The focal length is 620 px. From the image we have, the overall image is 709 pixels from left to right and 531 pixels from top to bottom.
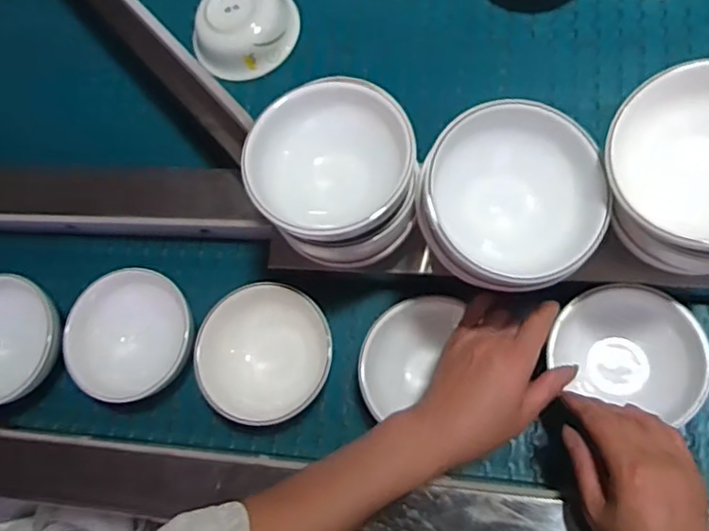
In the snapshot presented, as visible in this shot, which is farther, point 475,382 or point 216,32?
point 216,32

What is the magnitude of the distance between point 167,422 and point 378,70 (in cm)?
38.8

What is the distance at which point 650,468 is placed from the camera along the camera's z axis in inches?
14.67

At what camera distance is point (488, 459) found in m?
0.505

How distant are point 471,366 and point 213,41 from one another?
414mm

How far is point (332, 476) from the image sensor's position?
0.417 metres

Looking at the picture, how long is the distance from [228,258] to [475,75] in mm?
295

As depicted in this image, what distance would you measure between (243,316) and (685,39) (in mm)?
472

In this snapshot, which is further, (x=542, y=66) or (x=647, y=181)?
(x=542, y=66)

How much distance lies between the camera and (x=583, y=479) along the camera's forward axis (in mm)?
403

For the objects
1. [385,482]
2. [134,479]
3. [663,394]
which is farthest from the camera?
[134,479]

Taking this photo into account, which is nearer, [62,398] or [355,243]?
[355,243]

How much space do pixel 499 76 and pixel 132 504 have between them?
1.766 ft

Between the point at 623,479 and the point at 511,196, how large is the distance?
0.612 feet

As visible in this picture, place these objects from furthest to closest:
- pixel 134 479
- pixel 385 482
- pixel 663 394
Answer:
pixel 134 479
pixel 663 394
pixel 385 482

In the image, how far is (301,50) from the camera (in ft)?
2.083

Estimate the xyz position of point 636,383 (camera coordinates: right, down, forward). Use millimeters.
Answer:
(213, 89, 470)

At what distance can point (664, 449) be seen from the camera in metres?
0.391

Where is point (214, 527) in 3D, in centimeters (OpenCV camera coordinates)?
(-9.3, 17.3, 41.1)

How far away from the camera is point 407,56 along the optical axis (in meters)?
0.613

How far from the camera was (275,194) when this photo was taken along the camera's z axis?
0.438 metres

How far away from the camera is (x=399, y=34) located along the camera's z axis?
62.3cm

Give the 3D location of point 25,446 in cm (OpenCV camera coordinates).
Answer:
(-29.6, 16.3, 55.9)
